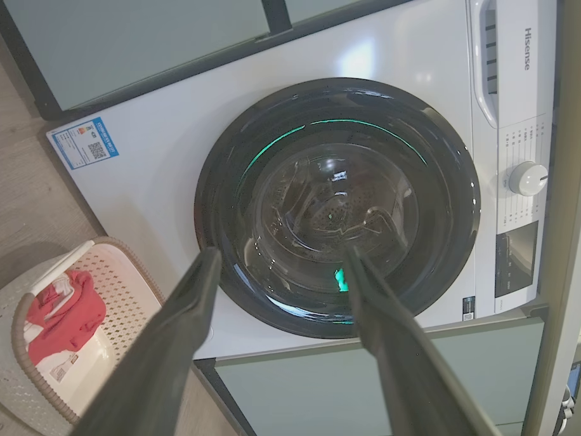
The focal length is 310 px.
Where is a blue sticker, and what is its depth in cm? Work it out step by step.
Position in the image: (85, 143)
Endpoints: (77, 125), (91, 163)
Apparent span = sqrt((91 - 77)^2 + (163 - 125)^2) = 40 px
True span: about 6.9 cm
Depth = focal length * true span / apparent span = 310 * 6.9 / 40 = 53.5 cm
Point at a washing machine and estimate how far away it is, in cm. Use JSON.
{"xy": [361, 138], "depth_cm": 49.5}
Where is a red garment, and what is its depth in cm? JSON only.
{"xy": [73, 322], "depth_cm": 41.0}
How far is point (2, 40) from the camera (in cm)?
52.7
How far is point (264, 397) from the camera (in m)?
0.850
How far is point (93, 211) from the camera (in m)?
0.614
